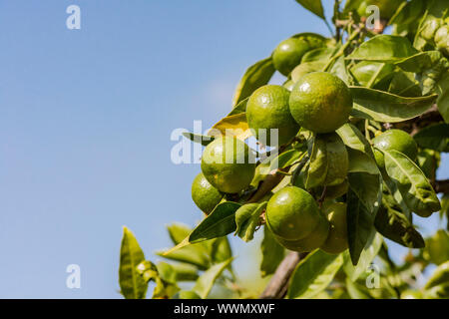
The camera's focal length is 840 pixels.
point-to-point distance the green citrus fruit at x=320, y=102–the green leaf at x=387, y=105:
8.2 cm
point-to-point distance the spot at x=419, y=83–the spot at x=390, y=230:
17.3 cm
point-to-point distance the spot at x=359, y=175–the spot at x=442, y=100:
18.8 cm
the green citrus fruit at x=320, y=102 camera depth:
72.4 cm
the spot at x=419, y=83/the spot at x=359, y=175 closer to camera:
The spot at x=359, y=175
the green leaf at x=387, y=105 z distance from camera:
77.2 cm
lens-to-spot at x=442, y=100 distance:
91.4 cm
